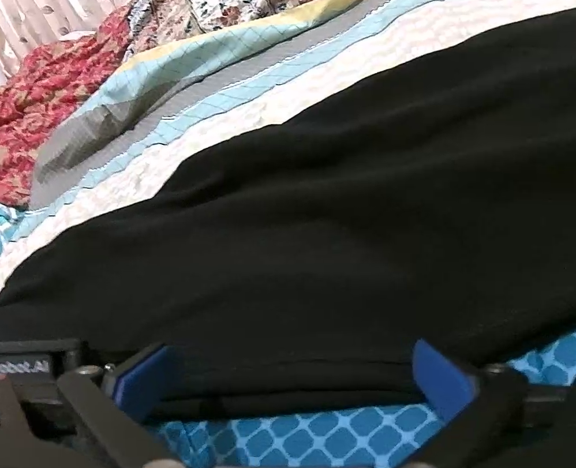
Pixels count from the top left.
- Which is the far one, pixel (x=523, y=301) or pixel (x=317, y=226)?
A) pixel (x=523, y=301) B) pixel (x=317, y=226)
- B) pixel (x=317, y=226)
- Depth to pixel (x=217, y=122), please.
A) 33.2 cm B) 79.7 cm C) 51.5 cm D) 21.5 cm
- C) 51.5 cm
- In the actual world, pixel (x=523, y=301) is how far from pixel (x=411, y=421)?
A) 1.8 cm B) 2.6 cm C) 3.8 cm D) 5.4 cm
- D) 5.4 cm
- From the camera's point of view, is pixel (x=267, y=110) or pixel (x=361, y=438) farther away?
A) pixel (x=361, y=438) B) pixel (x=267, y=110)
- B) pixel (x=267, y=110)
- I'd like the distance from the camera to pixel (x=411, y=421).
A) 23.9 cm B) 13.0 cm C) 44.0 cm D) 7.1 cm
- B) 13.0 cm
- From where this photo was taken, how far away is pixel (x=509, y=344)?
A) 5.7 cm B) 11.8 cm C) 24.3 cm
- B) 11.8 cm
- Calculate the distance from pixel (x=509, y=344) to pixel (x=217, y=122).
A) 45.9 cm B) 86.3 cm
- A) 45.9 cm
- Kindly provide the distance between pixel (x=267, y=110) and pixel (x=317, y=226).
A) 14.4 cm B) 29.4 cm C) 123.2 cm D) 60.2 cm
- B) 29.4 cm
